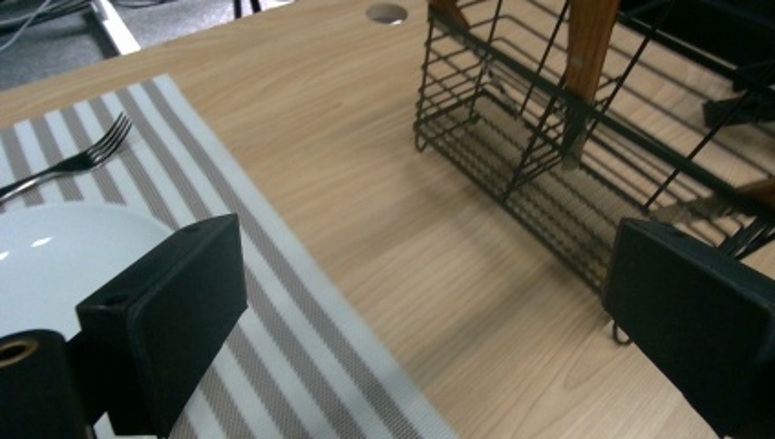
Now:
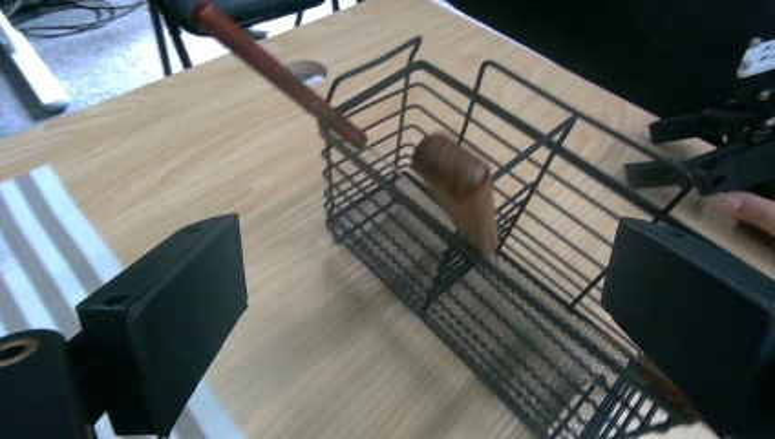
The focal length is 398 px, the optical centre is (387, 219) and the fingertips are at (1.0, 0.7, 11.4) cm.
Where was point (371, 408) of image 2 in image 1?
[450, 281]
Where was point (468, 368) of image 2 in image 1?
[549, 253]
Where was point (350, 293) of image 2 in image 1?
[430, 191]
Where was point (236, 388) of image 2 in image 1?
[330, 254]
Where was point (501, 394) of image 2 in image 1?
[580, 274]
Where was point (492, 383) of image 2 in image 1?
[571, 266]
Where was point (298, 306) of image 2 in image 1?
[384, 197]
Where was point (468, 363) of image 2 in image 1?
[550, 247]
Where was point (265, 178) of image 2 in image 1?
[353, 95]
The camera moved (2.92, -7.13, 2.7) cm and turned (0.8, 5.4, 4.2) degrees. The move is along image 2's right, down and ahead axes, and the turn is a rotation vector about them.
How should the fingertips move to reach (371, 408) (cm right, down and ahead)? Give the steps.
In image 1: (450, 281)
Lens distortion: small
Without the rotation = (450, 281) rotated by (-0.8, -5.4, -4.2) degrees = (417, 283)
Shift in y = 283 - 408 = -125 px
Pixels from centre = 283 - 219 = 64 px
Depth = (focal length * move down - pixels from centre * move ahead) / shift = (398 * (-7.13) - 64 * 2.7) / (-125) = (-2837.74 - 172.8) / (-125) = -3010.54 / (-125) = 24.1 cm
Right of the camera = (x - centre x) * depth / focal length = (371 - 387) * 24.1 / 398 = -1.0 cm
Down from the camera = (y - centre y) * depth / focal length = (408 - 219) * 24.1 / 398 = 11.4 cm
From the fingertips = (right, down, depth) - fingertips = (-1.0, 11.4, 24.1) - (1.0, 0.7, 11.4) = (-2.0, 10.7, 12.7) cm
If I closed now, would that point be between the fingertips? no
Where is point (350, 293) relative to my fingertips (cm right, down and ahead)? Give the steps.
In image 1: (430, 191)
Lens distortion: small
Without the rotation = (430, 191) rotated by (-0.8, -5.4, -4.2) degrees = (390, 195)
Shift in y = 195 - 293 = -98 px
Pixels from centre = 195 - 219 = -24 px
Depth = (focal length * move down - pixels from centre * move ahead) / shift = (398 * (-7.13) - (-24) * 2.7) / (-98) = (-2837.74 - (-64.8)) / (-98) = -2772.94 / (-98) = 28.3 cm
Right of the camera = (x - centre x) * depth / focal length = (350 - 387) * 28.3 / 398 = -2.6 cm
Down from the camera = (y - centre y) * depth / focal length = (293 - 219) * 28.3 / 398 = 5.3 cm
From the fingertips = (right, down, depth) - fingertips = (-2.6, 5.3, 28.3) - (1.0, 0.7, 11.4) = (-3.6, 4.6, 16.9) cm
If I closed now, would that point be between the fingertips? no
